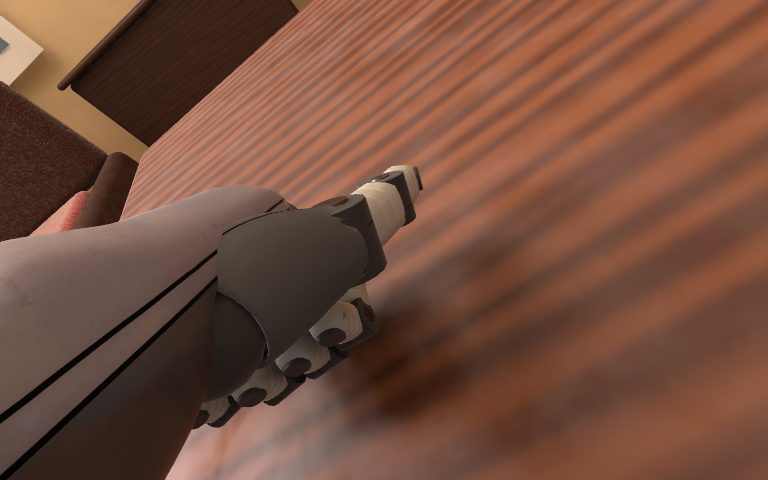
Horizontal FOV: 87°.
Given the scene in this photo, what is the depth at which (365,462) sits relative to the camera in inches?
5.55

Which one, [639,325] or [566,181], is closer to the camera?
[639,325]

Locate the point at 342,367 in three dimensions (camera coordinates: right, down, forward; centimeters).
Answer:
(-1.7, 5.3, 17.0)

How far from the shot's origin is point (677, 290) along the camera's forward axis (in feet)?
0.384

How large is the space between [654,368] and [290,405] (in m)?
0.136

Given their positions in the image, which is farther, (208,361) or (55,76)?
(55,76)

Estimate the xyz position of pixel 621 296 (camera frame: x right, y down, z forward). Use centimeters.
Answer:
(7.3, 1.7, 12.4)

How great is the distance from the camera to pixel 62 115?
2.846m

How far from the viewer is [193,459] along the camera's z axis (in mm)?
189

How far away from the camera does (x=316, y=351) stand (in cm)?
13.7

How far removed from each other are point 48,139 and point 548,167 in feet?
8.398

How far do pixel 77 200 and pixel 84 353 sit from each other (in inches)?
98.50

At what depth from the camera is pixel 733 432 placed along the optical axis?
0.095m

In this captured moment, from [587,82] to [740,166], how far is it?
0.250 ft

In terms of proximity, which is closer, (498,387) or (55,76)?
(498,387)

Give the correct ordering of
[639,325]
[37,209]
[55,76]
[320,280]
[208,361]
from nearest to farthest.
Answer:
[208,361] < [320,280] < [639,325] < [37,209] < [55,76]

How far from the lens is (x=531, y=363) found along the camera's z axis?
0.421 ft

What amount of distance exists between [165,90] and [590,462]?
9.845 ft

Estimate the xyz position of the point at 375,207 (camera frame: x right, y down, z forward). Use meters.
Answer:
(-0.002, -0.009, 0.117)

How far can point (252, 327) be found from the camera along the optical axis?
7.6cm

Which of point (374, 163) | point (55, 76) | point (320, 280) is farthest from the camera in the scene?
point (55, 76)

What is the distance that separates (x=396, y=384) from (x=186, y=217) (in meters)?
0.101

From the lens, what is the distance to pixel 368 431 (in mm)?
147
